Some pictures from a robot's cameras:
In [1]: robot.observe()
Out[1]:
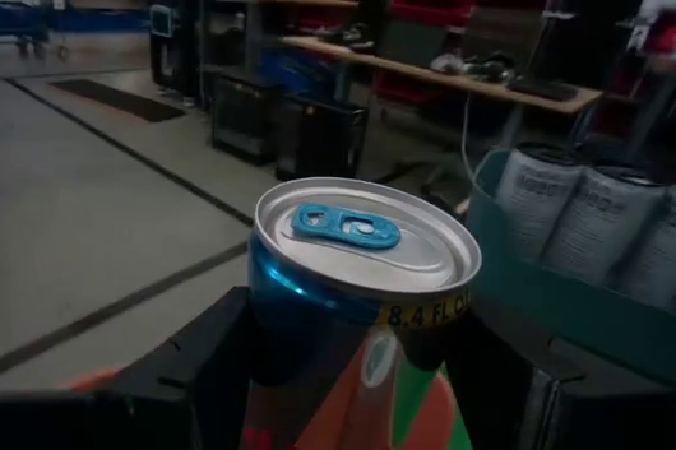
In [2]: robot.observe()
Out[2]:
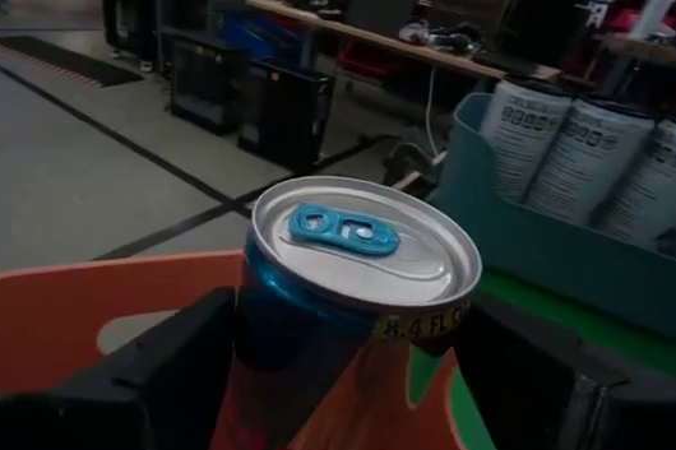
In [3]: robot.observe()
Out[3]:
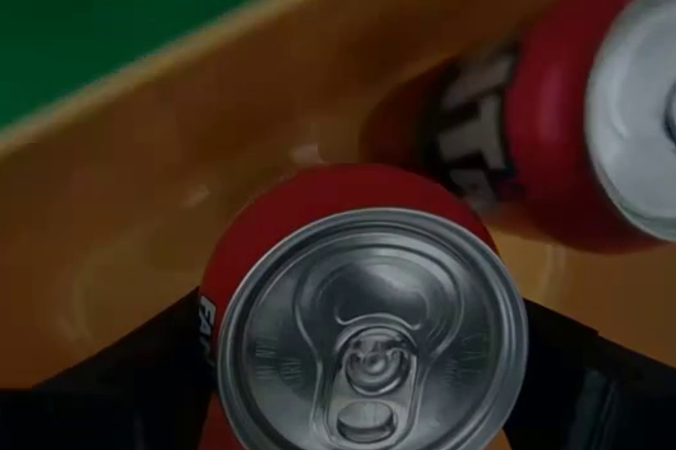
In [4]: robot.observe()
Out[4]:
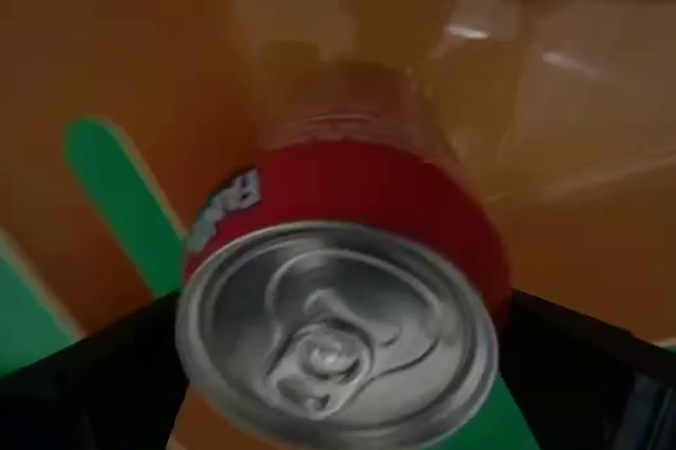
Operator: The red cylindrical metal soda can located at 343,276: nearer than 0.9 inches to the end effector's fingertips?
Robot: No
